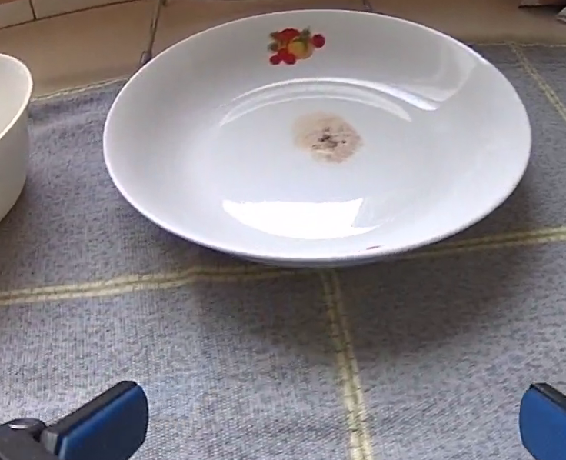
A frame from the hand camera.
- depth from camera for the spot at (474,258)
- 8.4 inches
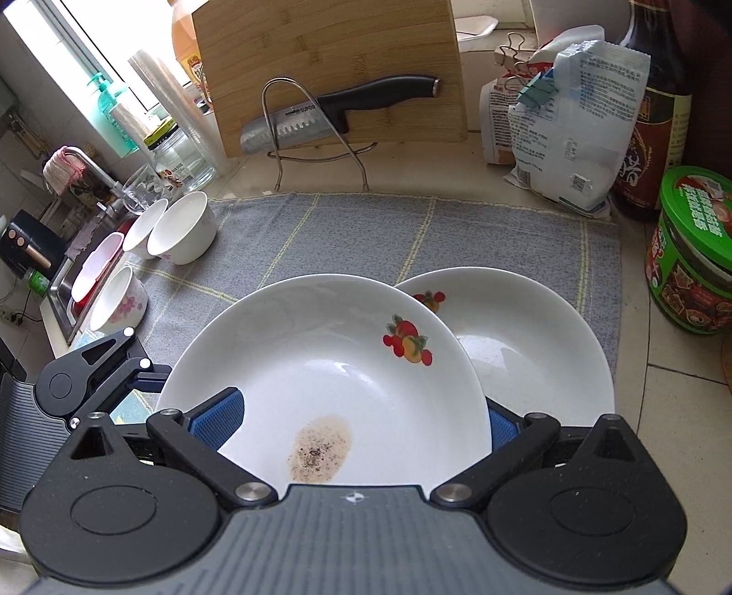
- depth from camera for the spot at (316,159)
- 15.1 inches
